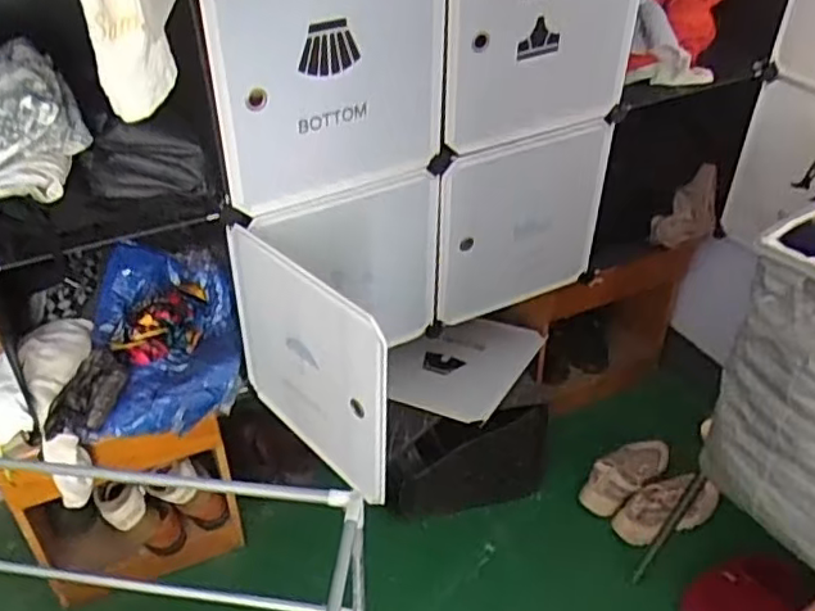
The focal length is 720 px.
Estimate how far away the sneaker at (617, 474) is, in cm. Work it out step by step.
Opposite edges: (582, 506), (662, 441)
True size across the view ≈ 23.8 cm
Size in pixels = √((662 − 582)² + (506 − 441)²) = 103 px
Depth = focal length × true size ÷ size in pixels = 720 × 23.8 ÷ 103 = 166.4 cm
